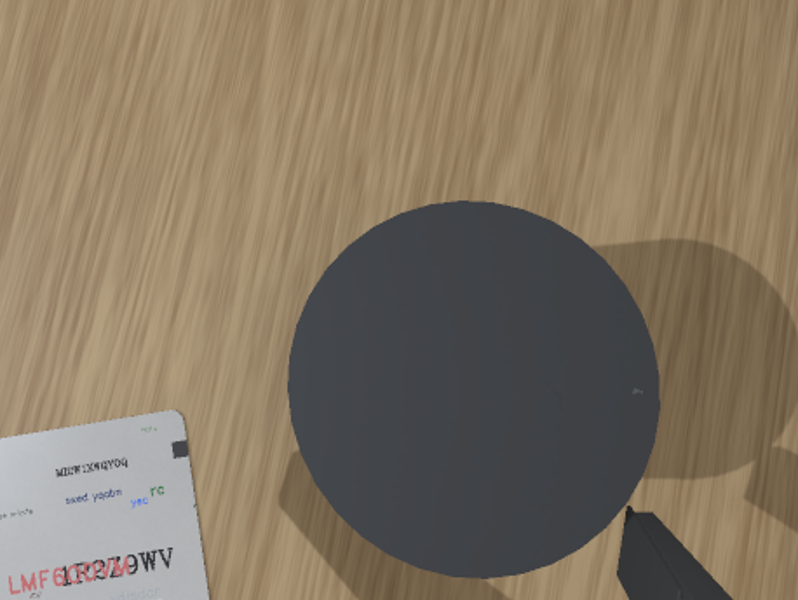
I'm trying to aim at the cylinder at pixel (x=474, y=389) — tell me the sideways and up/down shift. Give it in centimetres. 2.4 to the right; 2.8 up
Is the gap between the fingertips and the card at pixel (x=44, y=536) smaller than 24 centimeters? Yep
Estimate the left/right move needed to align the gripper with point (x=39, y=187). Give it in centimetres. 6.6 to the left
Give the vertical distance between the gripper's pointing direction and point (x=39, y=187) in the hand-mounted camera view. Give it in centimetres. 2.8 up
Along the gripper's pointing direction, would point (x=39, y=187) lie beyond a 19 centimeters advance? Nope
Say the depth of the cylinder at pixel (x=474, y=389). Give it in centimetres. 11.2
